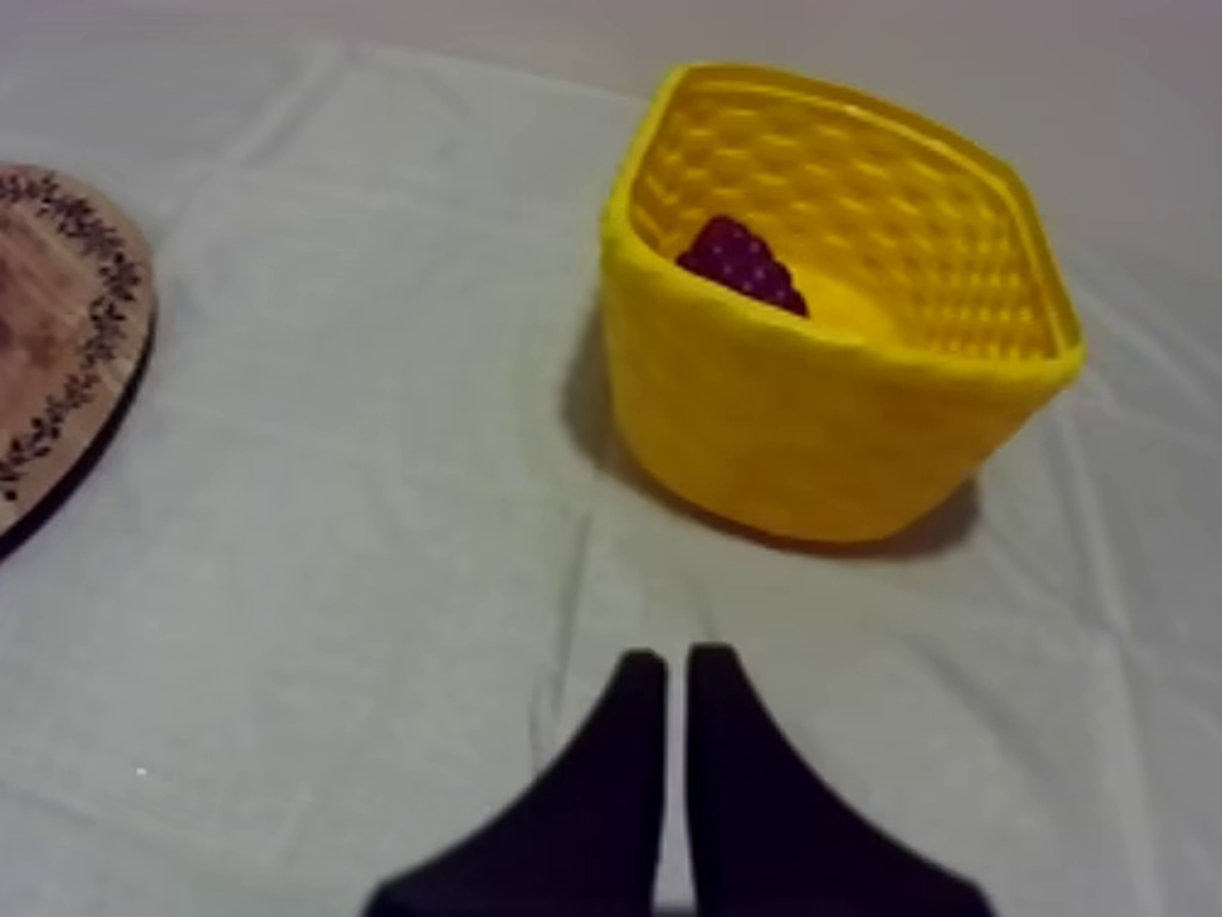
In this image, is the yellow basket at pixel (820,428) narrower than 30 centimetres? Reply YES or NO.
YES
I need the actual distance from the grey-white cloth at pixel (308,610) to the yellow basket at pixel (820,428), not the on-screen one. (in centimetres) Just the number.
17.7
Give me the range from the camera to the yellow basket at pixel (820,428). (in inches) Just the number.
12.0
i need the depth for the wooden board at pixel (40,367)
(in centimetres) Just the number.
31.0
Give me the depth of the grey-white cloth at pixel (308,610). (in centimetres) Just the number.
28.5
